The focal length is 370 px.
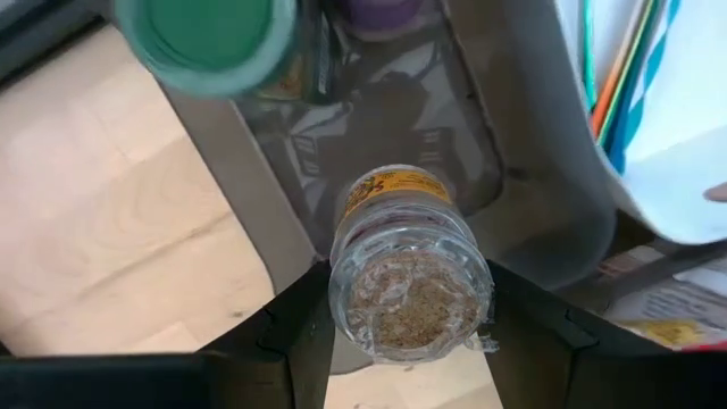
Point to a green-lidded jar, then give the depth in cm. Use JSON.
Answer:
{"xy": [205, 41], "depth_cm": 9.0}

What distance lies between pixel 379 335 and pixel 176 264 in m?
0.190

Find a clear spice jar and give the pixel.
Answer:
(410, 283)

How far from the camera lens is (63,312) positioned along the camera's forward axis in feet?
0.785

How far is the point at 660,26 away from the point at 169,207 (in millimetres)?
278

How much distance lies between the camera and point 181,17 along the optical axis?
0.287 feet

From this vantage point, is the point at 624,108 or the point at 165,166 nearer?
the point at 624,108

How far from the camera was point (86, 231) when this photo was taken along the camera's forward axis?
22.2 centimetres

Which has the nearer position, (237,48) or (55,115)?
(237,48)

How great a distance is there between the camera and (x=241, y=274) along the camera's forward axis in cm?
23.0

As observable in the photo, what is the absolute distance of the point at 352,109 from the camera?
20.0 cm

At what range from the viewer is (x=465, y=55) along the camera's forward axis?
0.626 ft

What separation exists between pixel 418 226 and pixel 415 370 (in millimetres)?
201

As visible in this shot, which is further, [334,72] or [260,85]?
[334,72]

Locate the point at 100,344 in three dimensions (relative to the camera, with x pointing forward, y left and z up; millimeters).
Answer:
(246, 180, -92)

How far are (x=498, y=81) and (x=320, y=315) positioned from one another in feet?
0.544

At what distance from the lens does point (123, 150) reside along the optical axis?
0.208m

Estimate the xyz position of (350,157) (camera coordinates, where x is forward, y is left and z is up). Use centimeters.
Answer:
(20.7, 0.9, 2.9)

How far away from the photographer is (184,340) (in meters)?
0.245
